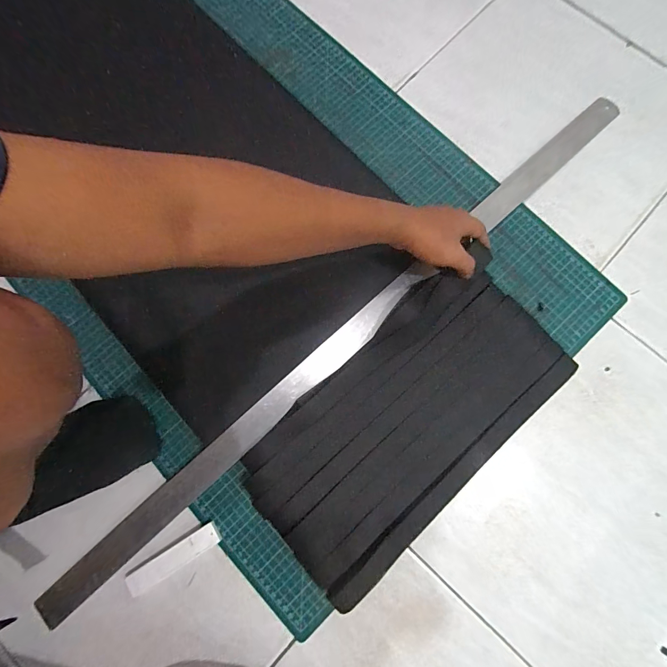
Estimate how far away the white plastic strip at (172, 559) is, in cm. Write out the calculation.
Endpoints: (127, 589), (217, 530)
Actual size ≈ 12.7 cm
Apparent size = √((217 - 127)² + (589 - 530)²) = 108 px
Focal length ≈ 370 px
Distance = focal length × actual size / apparent size = 370 × 12.7 / 108 = 43.5 cm
